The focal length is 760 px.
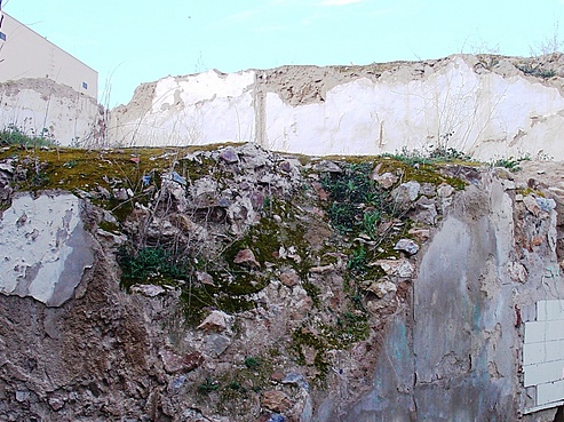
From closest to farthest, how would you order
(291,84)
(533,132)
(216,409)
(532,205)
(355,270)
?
(216,409)
(355,270)
(532,205)
(533,132)
(291,84)

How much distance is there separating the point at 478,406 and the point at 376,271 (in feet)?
3.80

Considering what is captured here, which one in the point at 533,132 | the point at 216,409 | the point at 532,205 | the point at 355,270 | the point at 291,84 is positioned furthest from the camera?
the point at 291,84

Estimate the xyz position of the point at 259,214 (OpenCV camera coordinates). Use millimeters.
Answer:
(-129, 21, 4282)

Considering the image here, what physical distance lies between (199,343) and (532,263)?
263 centimetres

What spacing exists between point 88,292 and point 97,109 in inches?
287

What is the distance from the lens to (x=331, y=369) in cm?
382

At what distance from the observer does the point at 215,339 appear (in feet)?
12.2

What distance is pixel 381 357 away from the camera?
403 centimetres

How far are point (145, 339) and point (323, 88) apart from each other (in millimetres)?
6122

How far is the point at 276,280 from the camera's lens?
13.2 feet

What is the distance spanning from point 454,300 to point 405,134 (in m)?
4.56

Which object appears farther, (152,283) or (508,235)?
(508,235)

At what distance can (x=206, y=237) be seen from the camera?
408 cm

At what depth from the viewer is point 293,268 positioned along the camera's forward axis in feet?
13.6

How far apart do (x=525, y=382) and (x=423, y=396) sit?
44.5 inches

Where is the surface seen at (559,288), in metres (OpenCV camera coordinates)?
(2.00, 0.56, 5.45)

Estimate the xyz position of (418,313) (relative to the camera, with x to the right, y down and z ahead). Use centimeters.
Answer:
(77, 58, 426)

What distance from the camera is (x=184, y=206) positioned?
4094mm

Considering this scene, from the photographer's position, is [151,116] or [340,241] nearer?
[340,241]

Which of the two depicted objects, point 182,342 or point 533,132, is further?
point 533,132

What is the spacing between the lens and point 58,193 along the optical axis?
12.9ft

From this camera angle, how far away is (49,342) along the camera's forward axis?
150 inches
